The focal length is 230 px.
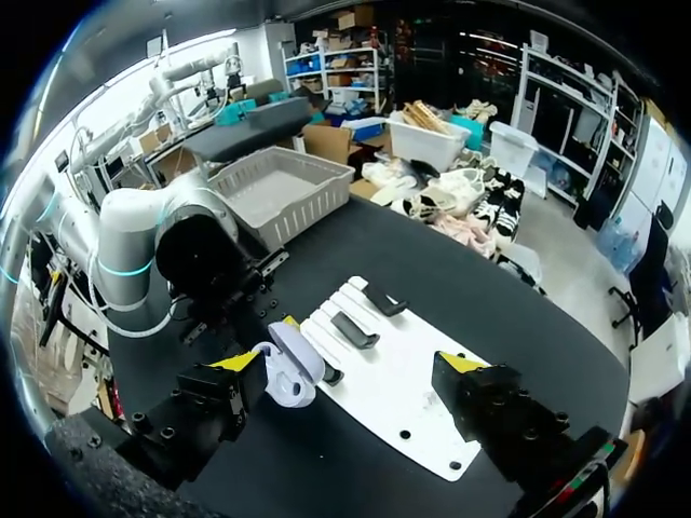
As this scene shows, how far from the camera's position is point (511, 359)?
254 millimetres

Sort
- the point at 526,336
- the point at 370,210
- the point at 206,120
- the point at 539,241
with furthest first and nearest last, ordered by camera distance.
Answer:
the point at 206,120 > the point at 539,241 > the point at 370,210 > the point at 526,336

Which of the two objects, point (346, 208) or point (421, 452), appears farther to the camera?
point (346, 208)

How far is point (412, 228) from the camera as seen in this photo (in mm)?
434

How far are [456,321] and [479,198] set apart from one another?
0.75 metres

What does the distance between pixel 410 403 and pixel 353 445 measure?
0.09m

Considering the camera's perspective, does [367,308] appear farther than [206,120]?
No

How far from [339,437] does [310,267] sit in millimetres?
270

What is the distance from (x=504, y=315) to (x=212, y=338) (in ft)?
1.54

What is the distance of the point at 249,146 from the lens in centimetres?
103.7

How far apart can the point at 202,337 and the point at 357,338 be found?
0.839 feet

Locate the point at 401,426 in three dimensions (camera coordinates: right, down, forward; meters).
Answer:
(0.059, 0.182, 0.216)

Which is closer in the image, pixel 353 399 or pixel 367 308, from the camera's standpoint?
pixel 353 399

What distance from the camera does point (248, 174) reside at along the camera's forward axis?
0.58m

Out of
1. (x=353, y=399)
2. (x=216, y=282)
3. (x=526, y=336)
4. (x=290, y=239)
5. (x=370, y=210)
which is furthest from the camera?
(x=370, y=210)

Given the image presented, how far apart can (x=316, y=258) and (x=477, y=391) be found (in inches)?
14.04

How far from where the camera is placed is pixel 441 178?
2.725 ft

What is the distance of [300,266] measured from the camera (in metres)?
0.39

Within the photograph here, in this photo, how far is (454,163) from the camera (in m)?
1.02

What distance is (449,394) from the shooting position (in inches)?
3.23

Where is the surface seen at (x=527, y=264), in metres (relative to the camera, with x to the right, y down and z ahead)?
(1.226, -0.041, 1.232)

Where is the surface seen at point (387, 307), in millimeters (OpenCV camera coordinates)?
(49, 48, 299)

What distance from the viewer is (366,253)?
1.307ft
